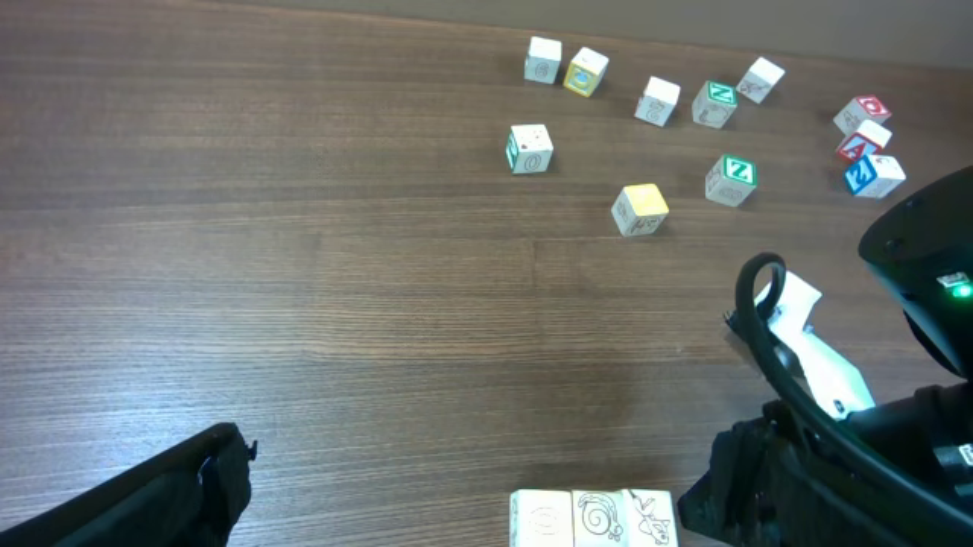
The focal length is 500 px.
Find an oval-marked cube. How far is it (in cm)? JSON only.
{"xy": [732, 177], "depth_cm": 42.3}
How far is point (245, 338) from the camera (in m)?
0.323
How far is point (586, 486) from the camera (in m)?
0.307
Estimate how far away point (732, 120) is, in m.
0.510
